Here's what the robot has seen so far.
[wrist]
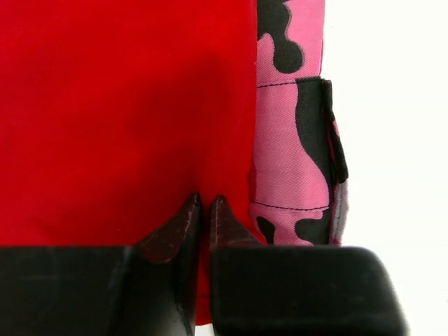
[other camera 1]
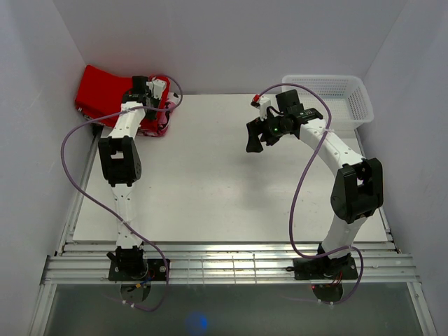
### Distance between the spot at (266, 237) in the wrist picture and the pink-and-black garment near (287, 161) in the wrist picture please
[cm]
5

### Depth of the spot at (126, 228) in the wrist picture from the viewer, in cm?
15

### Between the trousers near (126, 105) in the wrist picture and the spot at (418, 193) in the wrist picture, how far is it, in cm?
19

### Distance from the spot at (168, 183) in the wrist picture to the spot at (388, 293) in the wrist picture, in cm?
12

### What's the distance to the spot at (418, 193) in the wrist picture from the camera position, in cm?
18

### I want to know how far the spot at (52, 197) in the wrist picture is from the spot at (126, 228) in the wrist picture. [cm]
4

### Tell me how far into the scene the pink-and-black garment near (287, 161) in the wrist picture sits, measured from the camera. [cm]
14

